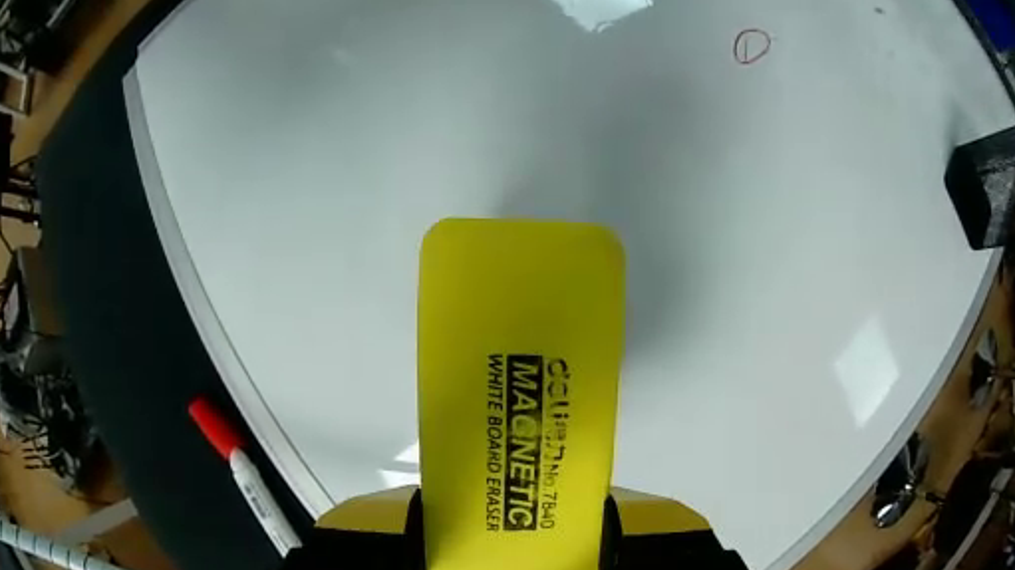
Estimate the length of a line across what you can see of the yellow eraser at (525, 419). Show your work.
Real size: about 4.4 cm
Opposite edges: (420, 419), (614, 419)
Apparent size = 614 - 420 = 194 px
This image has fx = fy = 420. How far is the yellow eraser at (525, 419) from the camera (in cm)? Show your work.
Distance from the camera = focal length * real size / apparent size = 420 * 4.4 / 194 = 9.5 cm
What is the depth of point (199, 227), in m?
0.186
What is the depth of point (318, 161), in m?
0.186
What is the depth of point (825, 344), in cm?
18.3
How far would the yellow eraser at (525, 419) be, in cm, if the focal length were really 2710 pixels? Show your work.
Distance from the camera = focal length * real size / apparent size = 2710 * 4.4 / 194 = 61.5 cm
